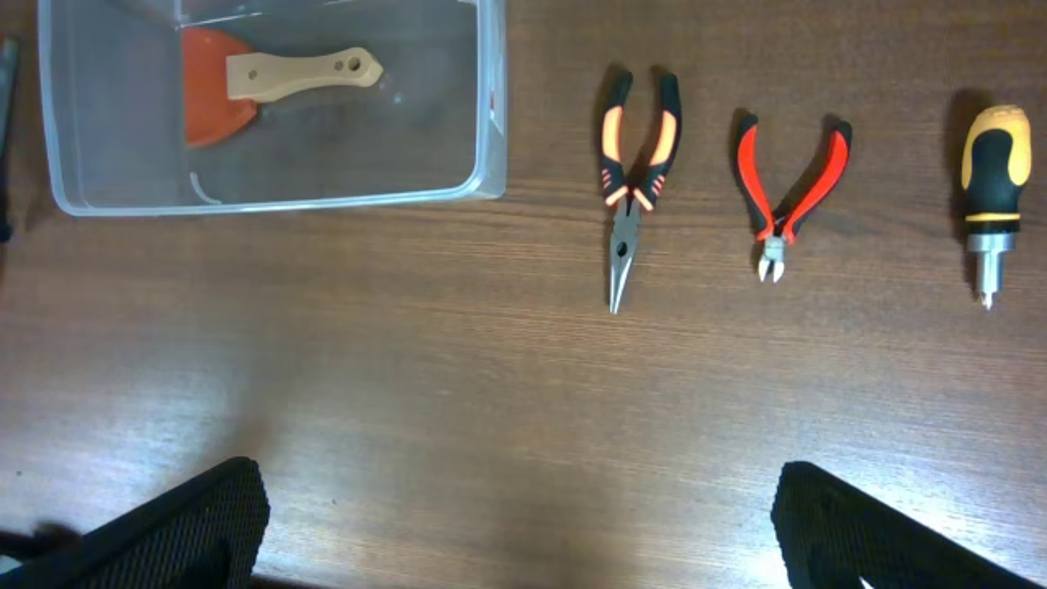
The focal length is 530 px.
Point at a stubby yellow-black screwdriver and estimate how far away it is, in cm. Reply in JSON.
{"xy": [990, 174], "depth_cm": 31.2}
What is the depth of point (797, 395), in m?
0.36
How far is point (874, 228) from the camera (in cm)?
34.8
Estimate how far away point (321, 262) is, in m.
0.44
